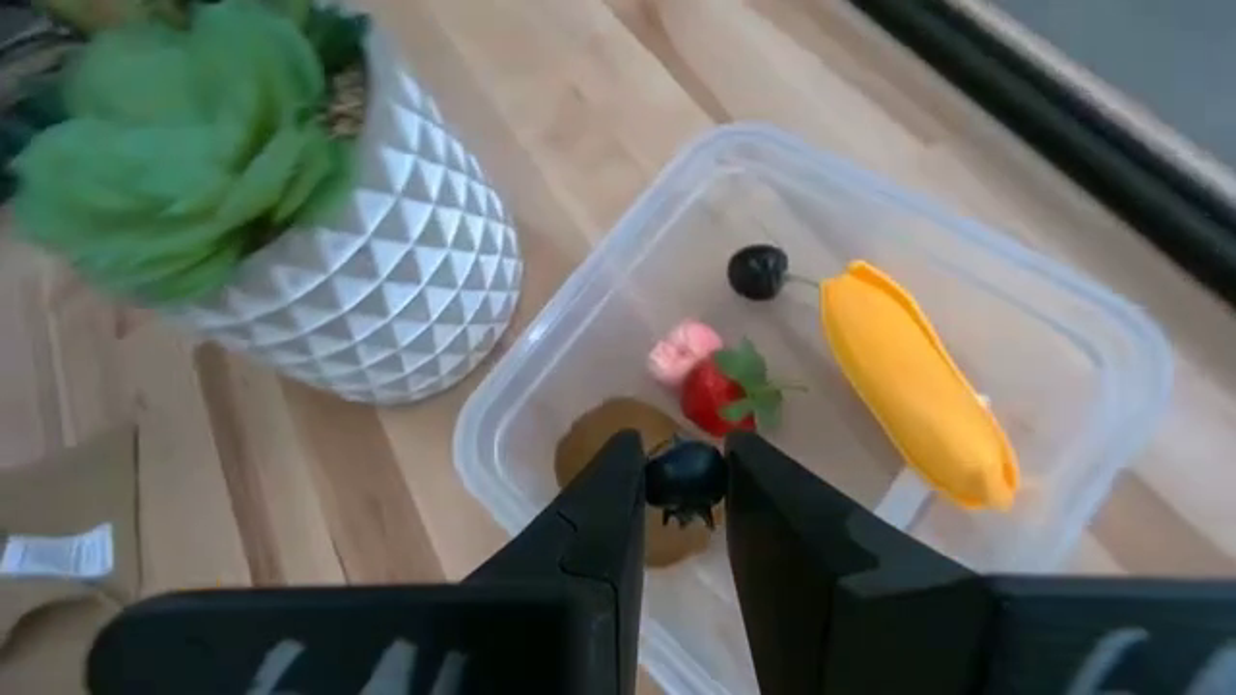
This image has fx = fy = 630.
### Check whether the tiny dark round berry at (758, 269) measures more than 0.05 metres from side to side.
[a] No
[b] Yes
a

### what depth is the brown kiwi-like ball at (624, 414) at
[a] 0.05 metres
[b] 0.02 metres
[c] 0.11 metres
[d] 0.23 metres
d

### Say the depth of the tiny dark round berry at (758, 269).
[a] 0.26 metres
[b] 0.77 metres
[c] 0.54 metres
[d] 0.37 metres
a

